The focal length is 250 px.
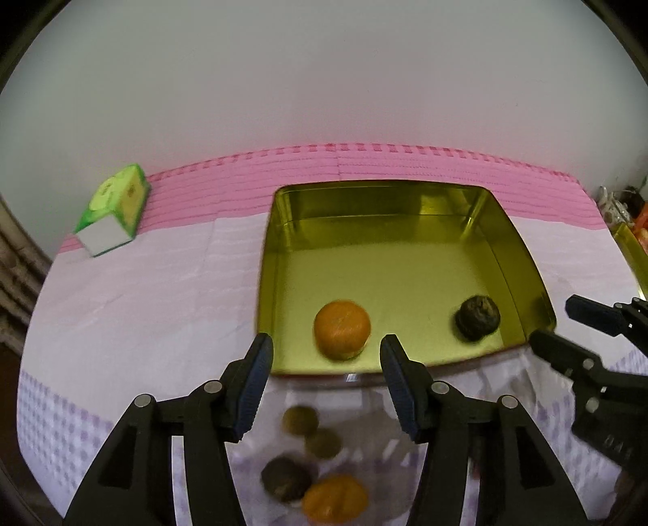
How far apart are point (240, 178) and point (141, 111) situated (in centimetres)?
23.9

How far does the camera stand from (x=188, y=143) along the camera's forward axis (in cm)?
33.5

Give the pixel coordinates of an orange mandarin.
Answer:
[342,329]

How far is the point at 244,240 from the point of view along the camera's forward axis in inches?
10.20

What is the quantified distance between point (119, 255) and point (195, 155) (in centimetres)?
21.2

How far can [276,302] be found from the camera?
21.4 cm

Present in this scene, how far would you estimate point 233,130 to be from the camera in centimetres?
33.1

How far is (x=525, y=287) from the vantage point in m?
0.183

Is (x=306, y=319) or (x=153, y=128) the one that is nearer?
(x=306, y=319)

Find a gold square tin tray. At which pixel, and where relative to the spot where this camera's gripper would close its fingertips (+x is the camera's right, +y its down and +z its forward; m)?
(405,211), offset (0.090, -0.106, 0.132)

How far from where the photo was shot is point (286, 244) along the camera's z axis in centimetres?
25.0

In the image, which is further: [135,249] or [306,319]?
[135,249]

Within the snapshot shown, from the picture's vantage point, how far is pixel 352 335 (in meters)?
0.168

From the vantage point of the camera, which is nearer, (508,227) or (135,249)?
(508,227)

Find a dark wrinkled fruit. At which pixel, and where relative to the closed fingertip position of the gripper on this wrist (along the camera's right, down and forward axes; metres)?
(477, 317), offset (0.124, -0.001, 0.045)

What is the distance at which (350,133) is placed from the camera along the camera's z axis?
348mm

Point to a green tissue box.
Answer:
(114, 208)

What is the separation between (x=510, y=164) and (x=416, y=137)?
0.645 feet

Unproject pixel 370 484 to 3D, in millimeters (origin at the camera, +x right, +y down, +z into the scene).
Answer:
(33, 150, 130)

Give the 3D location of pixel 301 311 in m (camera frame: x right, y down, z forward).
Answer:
(-0.020, 0.031, 0.211)

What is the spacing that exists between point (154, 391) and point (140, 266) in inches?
6.26
